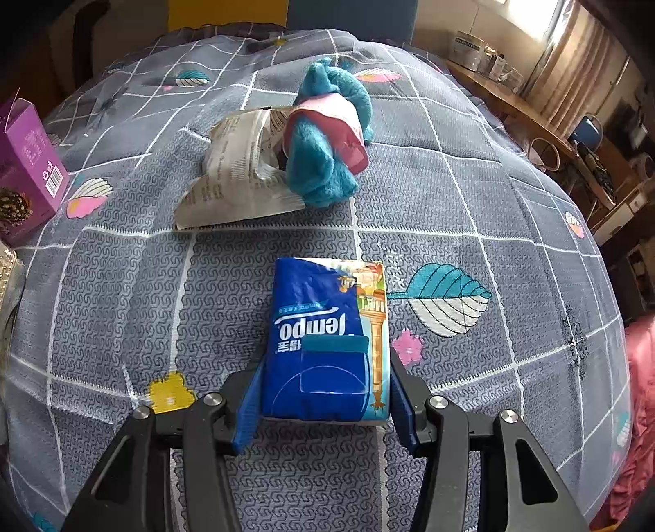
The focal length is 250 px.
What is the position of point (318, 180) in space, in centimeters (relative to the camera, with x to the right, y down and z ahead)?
(-0.4, -5.6, 12.5)

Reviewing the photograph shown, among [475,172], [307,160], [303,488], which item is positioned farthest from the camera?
[475,172]

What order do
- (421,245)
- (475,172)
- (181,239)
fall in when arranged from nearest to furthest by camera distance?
(181,239) → (421,245) → (475,172)

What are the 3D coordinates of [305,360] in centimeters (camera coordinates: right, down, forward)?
(-0.8, 2.8, 9.3)

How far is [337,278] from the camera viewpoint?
0.108 metres

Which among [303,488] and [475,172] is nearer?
[303,488]

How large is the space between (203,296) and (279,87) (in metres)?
0.272

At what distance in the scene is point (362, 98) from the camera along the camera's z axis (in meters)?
0.162

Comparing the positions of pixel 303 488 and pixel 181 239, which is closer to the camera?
pixel 303 488

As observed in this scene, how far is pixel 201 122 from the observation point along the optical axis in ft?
0.591

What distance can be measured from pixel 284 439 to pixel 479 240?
196 millimetres

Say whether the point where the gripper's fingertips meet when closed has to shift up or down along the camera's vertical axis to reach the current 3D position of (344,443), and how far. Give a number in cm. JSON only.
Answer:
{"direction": "down", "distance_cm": 3.9}

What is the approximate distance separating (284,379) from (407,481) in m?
0.089

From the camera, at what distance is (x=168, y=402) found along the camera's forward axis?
0.101 m

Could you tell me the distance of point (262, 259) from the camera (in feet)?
0.473

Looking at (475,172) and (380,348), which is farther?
(475,172)

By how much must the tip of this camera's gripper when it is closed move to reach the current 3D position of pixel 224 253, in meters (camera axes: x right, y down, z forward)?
(-0.062, -0.056, 0.014)

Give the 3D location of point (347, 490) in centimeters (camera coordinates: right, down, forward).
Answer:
(1.1, 9.9, 9.3)

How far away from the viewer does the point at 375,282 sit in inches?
4.30

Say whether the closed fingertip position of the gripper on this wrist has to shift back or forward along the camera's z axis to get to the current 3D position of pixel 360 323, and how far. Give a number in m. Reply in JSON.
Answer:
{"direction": "back", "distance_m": 0.030}

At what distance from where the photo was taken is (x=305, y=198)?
13.9 centimetres

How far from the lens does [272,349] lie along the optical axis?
0.097 meters

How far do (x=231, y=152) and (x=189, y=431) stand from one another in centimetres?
14.6

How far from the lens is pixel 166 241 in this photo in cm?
14.0

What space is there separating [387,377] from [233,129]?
0.175m

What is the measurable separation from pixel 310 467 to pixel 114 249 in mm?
182

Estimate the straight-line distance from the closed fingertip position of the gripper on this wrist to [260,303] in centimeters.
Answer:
4.5
